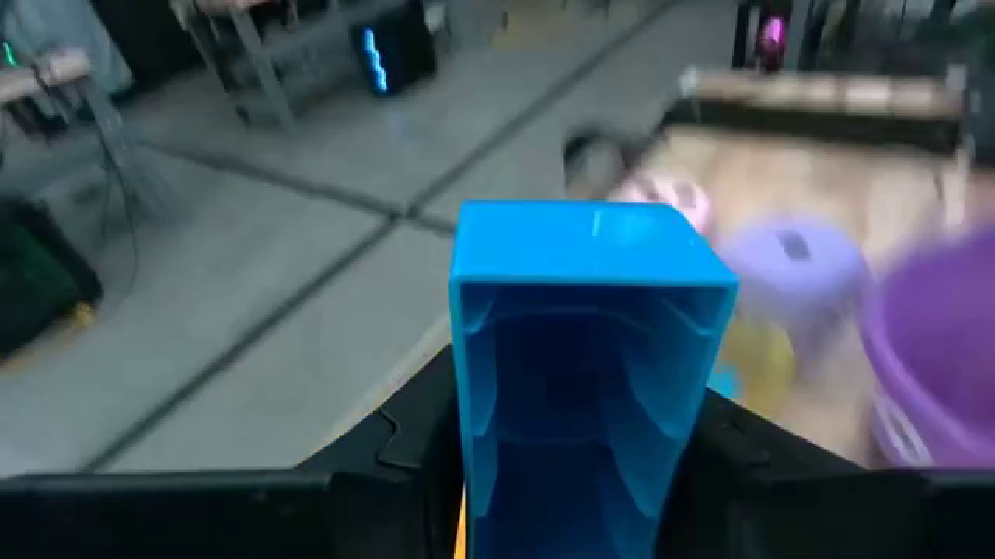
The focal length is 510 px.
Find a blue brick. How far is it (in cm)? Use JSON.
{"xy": [590, 357], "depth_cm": 9.9}
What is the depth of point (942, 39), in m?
1.987
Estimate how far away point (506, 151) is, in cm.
255.3
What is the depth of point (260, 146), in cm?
321.9
